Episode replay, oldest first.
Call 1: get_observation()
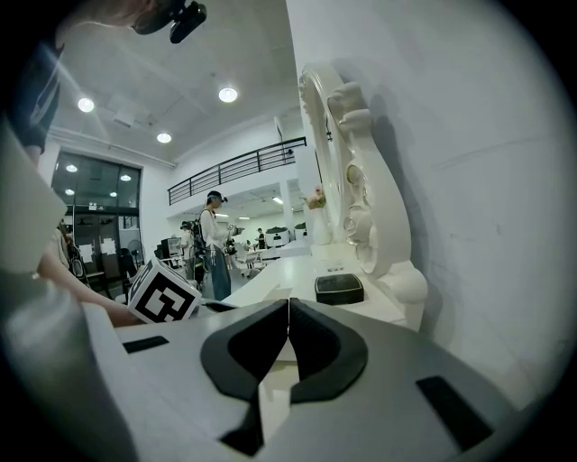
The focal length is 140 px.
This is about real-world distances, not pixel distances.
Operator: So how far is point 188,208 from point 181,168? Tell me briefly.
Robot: About 6.7 ft apart.
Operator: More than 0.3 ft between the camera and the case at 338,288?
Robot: Yep.
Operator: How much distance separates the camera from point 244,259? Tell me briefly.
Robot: Its depth is about 10.6 ft.
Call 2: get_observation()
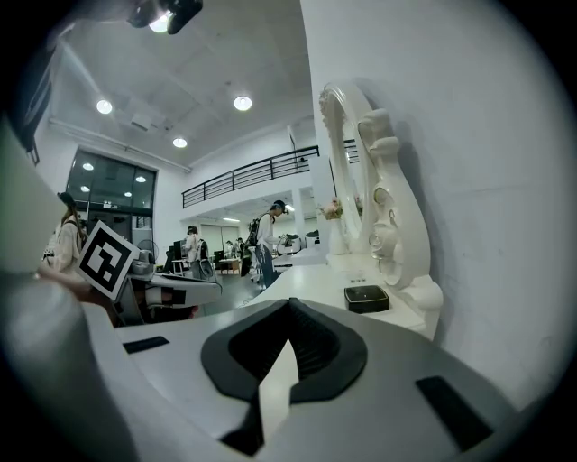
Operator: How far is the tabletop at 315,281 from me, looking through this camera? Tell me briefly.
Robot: The depth is 2.0 ft.
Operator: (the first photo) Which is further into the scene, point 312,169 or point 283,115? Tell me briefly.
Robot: The more distant is point 283,115.
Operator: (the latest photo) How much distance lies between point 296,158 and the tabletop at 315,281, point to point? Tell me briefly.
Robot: Close to 13.6 ft.
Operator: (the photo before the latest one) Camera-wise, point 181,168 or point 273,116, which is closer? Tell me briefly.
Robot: Going with point 273,116.
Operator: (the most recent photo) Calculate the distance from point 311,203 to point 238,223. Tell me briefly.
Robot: Just about 10.6 ft.
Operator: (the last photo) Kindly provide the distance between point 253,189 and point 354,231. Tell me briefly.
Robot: roughly 13.7 ft
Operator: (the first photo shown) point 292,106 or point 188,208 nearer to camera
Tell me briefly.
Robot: Point 292,106, I think.
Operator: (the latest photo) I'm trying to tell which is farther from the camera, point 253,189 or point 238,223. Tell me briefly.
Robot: That's point 238,223.
